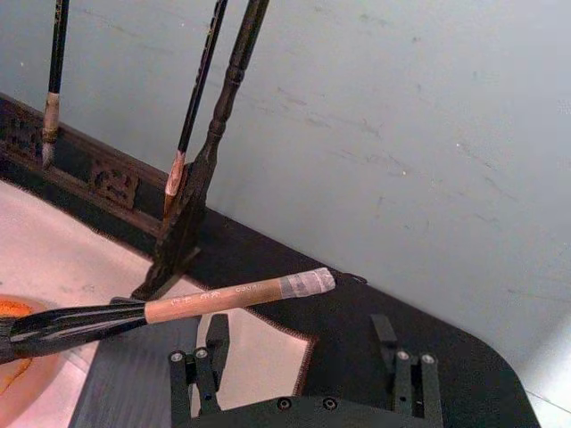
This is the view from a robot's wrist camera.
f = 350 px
Which one is deeper in the image, the spot at pixel (x=252, y=220) or the brush @ (x=205, y=302)? -> the spot at pixel (x=252, y=220)
what depth is the spot at pixel (x=288, y=116) at -> 0.427 m
Where along the depth axis is the spot at pixel (x=118, y=205), counting from the camera? -> 0.316 m
